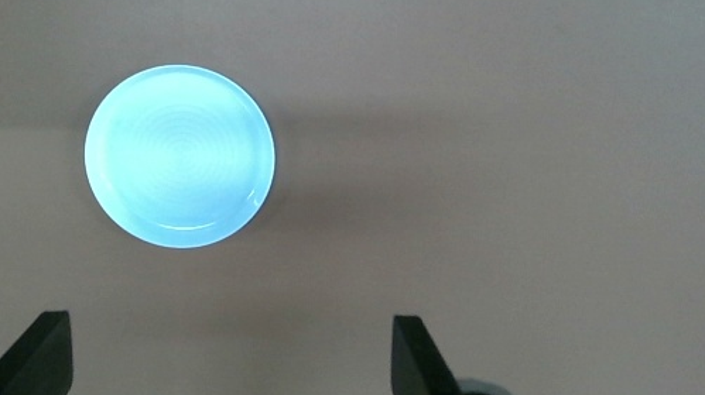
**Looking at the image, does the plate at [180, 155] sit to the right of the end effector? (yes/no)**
No

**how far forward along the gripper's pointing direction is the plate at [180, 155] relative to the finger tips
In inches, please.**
About 15.3 inches.

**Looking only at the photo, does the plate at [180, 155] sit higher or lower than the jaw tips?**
Higher.

